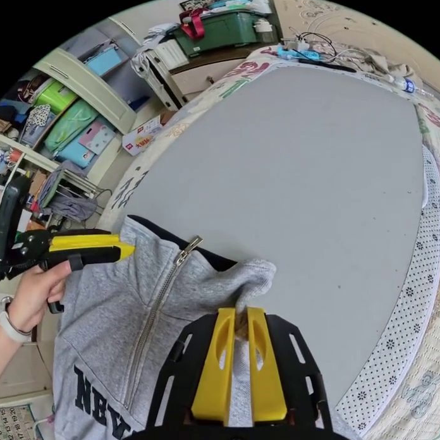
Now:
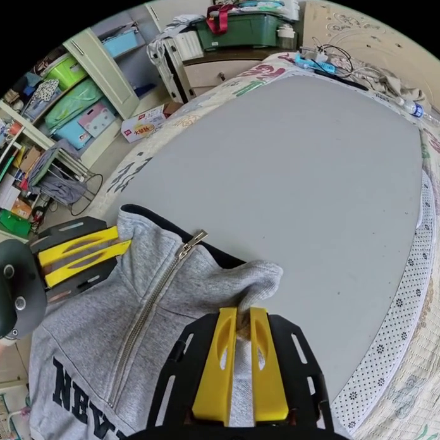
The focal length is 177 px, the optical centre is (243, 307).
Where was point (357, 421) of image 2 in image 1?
[368, 422]
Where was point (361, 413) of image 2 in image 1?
[371, 414]
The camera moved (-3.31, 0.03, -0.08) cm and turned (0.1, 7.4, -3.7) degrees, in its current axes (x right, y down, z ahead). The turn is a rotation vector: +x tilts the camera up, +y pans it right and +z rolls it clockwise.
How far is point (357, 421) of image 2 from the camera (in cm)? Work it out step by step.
In image 1: (368, 422)
Lens distortion: too large to triangulate
Depth ≈ 20.4 cm
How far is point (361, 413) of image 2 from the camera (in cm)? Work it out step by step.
In image 1: (371, 414)
Lens distortion: too large to triangulate
Depth ≈ 20.5 cm
